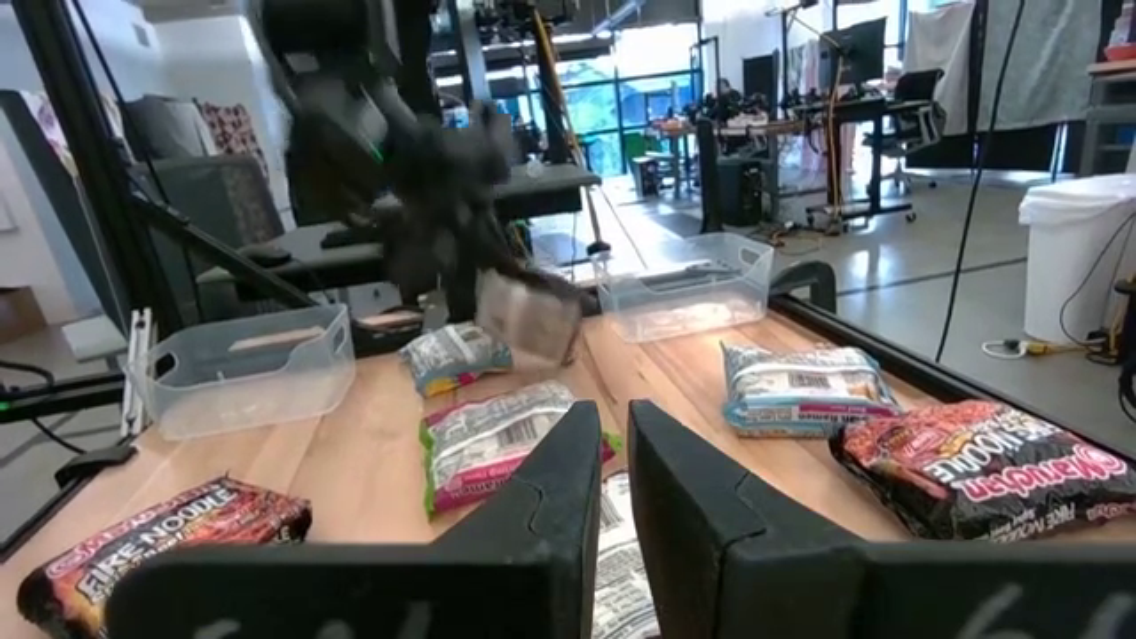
### Keeping the packet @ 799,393 where it is, which way must the bin @ 1074,212 be moved to reach it, right or left?
Left

### which direction in depth does the bin @ 1074,212 travel to get to the packet: farther from the camera or closer to it?
Closer

### Looking at the frame, which way is the packet from the bin @ 1074,212, up or down?
Down

